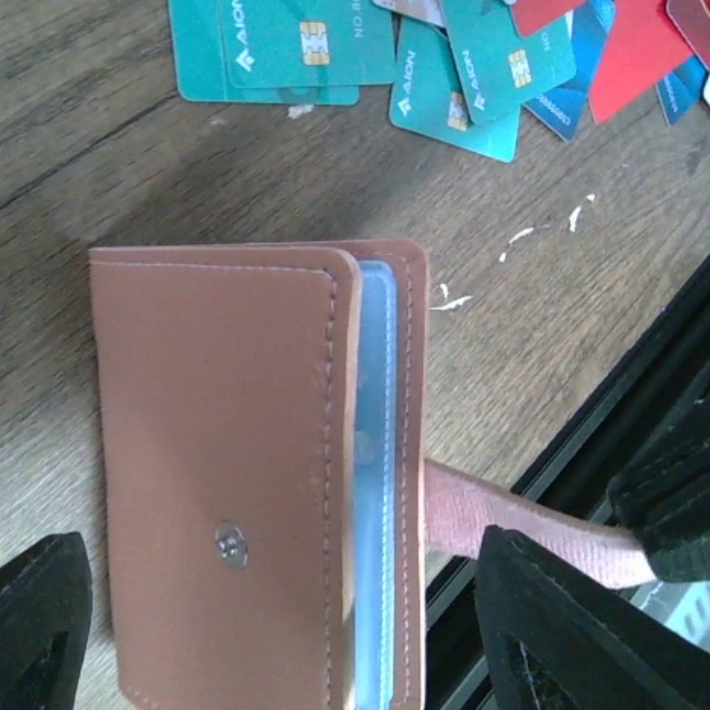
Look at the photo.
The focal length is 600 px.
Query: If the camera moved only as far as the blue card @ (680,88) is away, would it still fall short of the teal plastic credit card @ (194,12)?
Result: No
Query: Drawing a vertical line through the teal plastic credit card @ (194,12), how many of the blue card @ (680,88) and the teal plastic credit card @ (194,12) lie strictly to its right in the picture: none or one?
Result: One
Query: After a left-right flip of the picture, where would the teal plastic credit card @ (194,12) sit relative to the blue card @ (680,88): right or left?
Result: Right
